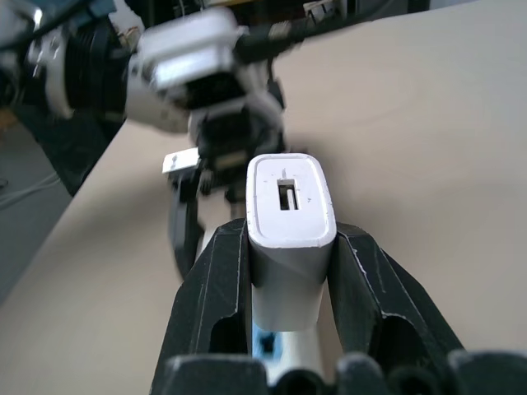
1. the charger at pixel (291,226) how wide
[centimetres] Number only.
2.0
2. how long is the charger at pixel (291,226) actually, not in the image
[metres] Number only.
0.057
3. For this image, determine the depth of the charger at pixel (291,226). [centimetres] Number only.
8.3
